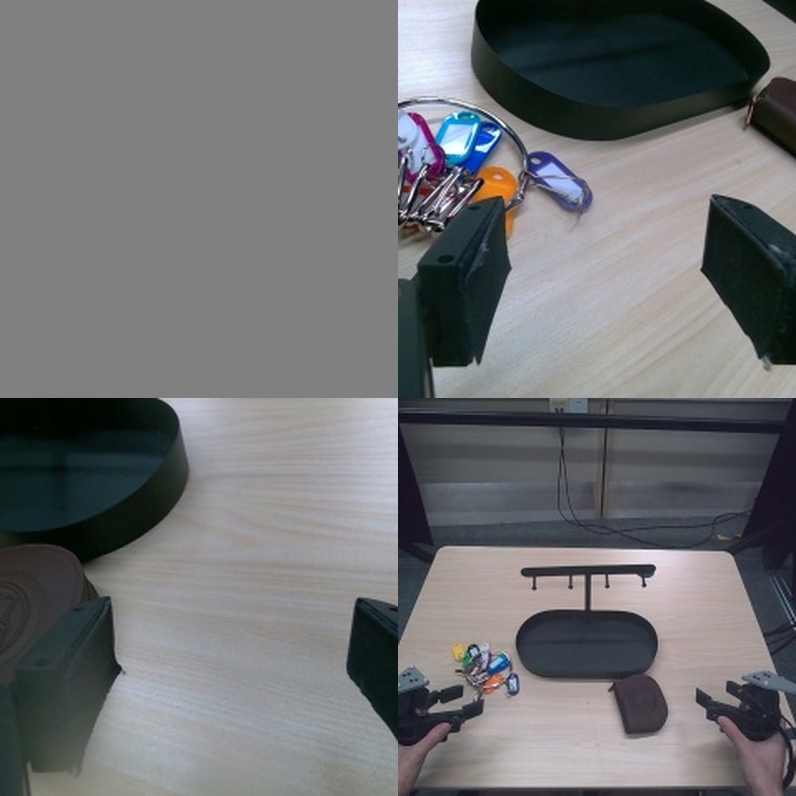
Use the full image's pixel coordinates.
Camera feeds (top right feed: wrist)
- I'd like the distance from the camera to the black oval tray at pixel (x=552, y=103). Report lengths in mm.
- 215 mm
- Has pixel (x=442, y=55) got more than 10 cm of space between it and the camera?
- yes
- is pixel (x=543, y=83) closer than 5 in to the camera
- no
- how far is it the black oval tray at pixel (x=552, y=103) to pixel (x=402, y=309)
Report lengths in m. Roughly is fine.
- 0.17 m
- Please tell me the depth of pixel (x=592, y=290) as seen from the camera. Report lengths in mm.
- 175 mm
